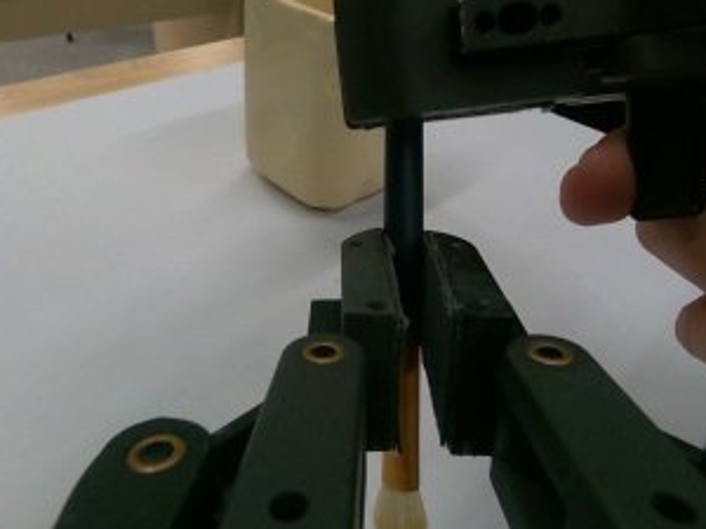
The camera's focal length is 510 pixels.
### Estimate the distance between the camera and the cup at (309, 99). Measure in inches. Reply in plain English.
About 10.2 inches.

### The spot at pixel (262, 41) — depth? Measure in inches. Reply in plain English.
Estimated at 10.4 inches.

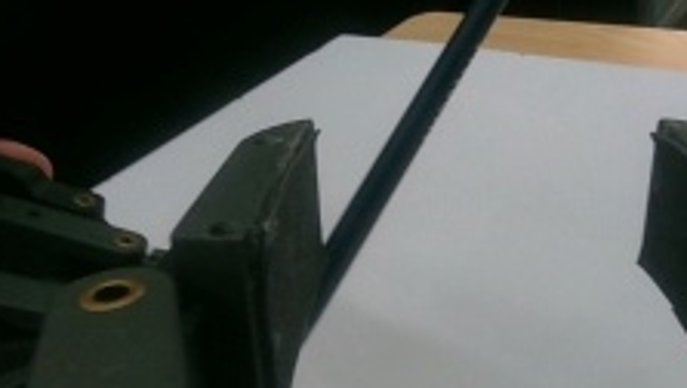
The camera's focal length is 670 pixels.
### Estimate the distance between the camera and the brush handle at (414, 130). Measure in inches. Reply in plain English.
About 5.3 inches.

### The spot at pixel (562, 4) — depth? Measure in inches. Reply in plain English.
Estimated at 55.4 inches.

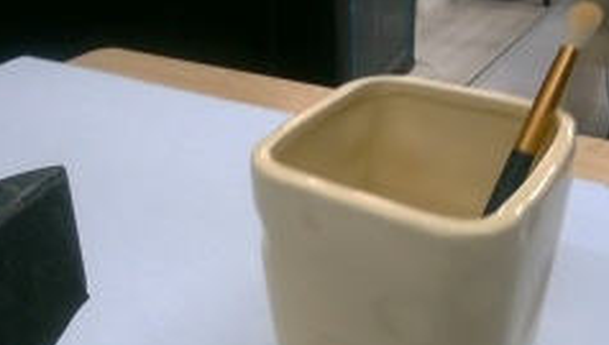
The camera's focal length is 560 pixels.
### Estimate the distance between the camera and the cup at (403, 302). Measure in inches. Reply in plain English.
About 5.8 inches.

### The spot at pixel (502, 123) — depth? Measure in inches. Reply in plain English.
Estimated at 7.6 inches.

